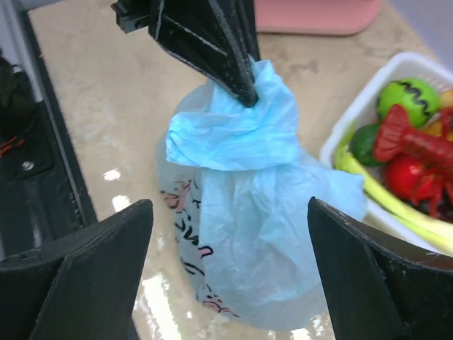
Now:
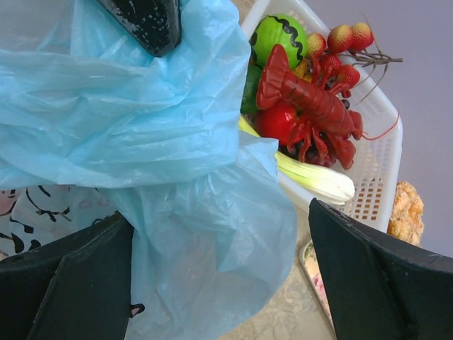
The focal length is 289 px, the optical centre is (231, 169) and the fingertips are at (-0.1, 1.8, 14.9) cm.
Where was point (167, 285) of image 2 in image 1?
[240, 245]
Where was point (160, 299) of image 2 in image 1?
[231, 252]
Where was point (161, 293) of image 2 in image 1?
[233, 248]
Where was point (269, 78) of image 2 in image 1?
[386, 133]
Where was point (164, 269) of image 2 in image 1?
[238, 231]
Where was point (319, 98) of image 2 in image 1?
[445, 150]
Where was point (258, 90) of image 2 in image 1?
[374, 144]
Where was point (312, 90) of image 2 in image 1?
[435, 142]
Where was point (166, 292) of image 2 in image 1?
[237, 249]
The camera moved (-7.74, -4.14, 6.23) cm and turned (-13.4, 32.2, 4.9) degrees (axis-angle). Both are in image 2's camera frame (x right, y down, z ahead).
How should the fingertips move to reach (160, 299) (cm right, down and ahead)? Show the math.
Same point in image 1: (231, 252)
Lens distortion: small
Without the rotation = (231, 252) rotated by (13.4, -32.2, -4.9) degrees = (58, 196)
Shift in y = 196 - 299 = -103 px
Pixels from centre = 196 - 169 = 27 px
Depth = (focal length * move down - pixels from centre * move ahead) / shift = (289 * (-4.14) - 27 * 6.23) / (-103) = (-1196.46 - 168.21) / (-103) = -1364.67 / (-103) = 13.2 cm
Right of the camera = (x - centre x) * depth / focal length = (160 - 231) * 13.2 / 289 = -3.2 cm
Down from the camera = (y - centre y) * depth / focal length = (299 - 169) * 13.2 / 289 = 5.9 cm
Offset = (right, down, depth) - fingertips = (-3.2, 5.9, 13.2) - (-0.1, 1.8, 14.9) = (-3.1, 4.1, -1.7) cm
Would closing now pinch that exact spot? maybe
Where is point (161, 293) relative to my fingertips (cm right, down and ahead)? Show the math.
Same point in image 1: (233, 248)
Lens distortion: small
Without the rotation = (233, 248) rotated by (13.4, -32.2, -4.9) degrees = (60, 191)
Shift in y = 191 - 293 = -102 px
Pixels from centre = 191 - 169 = 22 px
Depth = (focal length * move down - pixels from centre * move ahead) / shift = (289 * (-4.14) - 22 * 6.23) / (-102) = (-1196.46 - 137.06) / (-102) = -1333.52 / (-102) = 13.1 cm
Right of the camera = (x - centre x) * depth / focal length = (161 - 231) * 13.1 / 289 = -3.2 cm
Down from the camera = (y - centre y) * depth / focal length = (293 - 169) * 13.1 / 289 = 5.6 cm
Offset = (right, down, depth) - fingertips = (-3.2, 5.6, 13.1) - (-0.1, 1.8, 14.9) = (-3.1, 3.8, -1.8) cm
Would closing now pinch that exact spot? maybe
